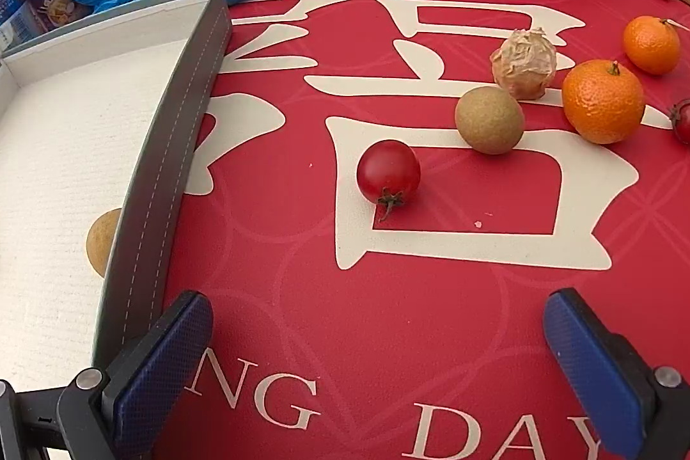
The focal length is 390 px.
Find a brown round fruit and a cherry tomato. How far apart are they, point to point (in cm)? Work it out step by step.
Brown round fruit: pixel (487, 116), depth ≈ 13.3 cm
Cherry tomato: pixel (387, 168), depth ≈ 12.4 cm
Difference in the image plane ≈ 4.0 cm
Depth difference = 13.3 − 12.4 = 0.9 cm
Total distance = √(difference in the image plane² + depth difference²) = √(4.0² + 0.9²) = 4.1 cm
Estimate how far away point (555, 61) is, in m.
0.15
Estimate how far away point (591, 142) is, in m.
0.15
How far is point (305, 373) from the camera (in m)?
0.10
